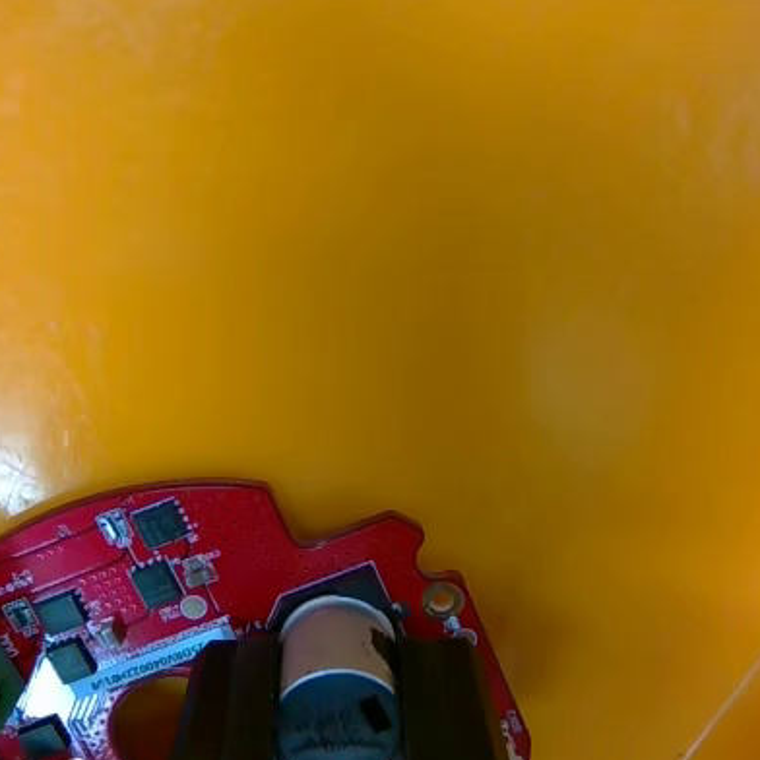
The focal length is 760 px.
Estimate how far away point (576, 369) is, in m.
0.101
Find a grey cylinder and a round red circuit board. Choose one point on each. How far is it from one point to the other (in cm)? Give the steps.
Grey cylinder: at (332, 671), depth ≈ 9.0 cm
Round red circuit board: at (187, 572), depth ≈ 10.2 cm
Offset across the image ≈ 2.1 cm
Depth offset = 10.2 − 9.0 = 1.2 cm
Straight-line distance = √(offset across the image² + depth offset²) = √(2.1² + 1.2²) = 2.4 cm
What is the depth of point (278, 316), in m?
0.095
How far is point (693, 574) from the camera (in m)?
0.115
